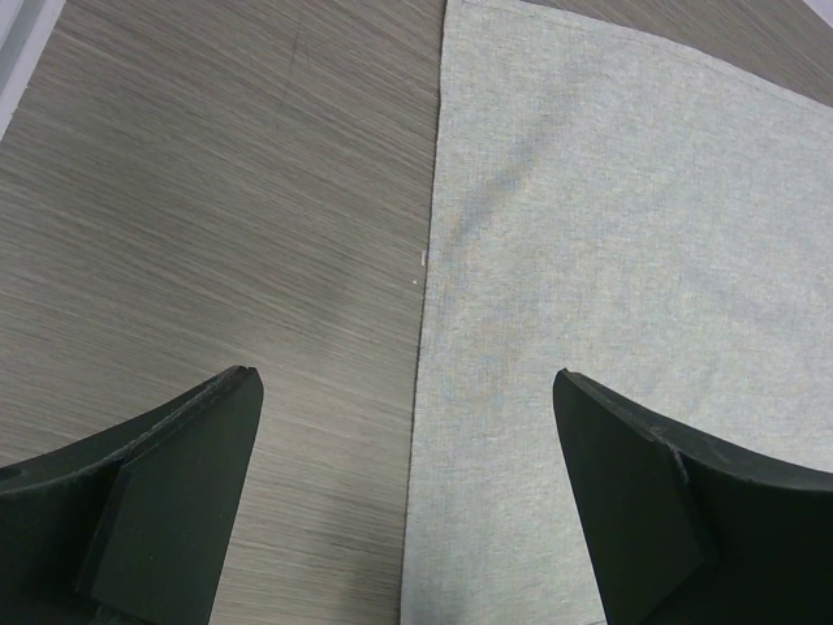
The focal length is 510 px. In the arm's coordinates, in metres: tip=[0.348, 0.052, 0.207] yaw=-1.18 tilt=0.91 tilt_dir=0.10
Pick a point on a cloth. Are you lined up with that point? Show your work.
Cloth: at (631, 220)
Spot straight below the gripper: (307, 337)
Offset right in the image ≈ 0.259 m
Offset up in the image ≈ 0.088 m
Image right, in the arm's axes = (cos(yaw), sin(yaw)) = (cos(-1.18), sin(-1.18)) = (0.381, -0.925)
Image up, in the arm's axes = (-sin(yaw), cos(yaw)) = (0.925, 0.381)
Move = offset right * image right + offset up * image up = 0.259 * (0.381, -0.925) + 0.088 * (0.925, 0.381) = (0.180, -0.206) m
Goal = tip + move = (0.348, 0.052) + (0.180, -0.206) = (0.528, -0.154) m
Distance to move = sqrt(0.180^2 + (-0.206)^2) = 0.274 m
Lined up (within 0.02 m)? 0.274 >= 0.02, so no
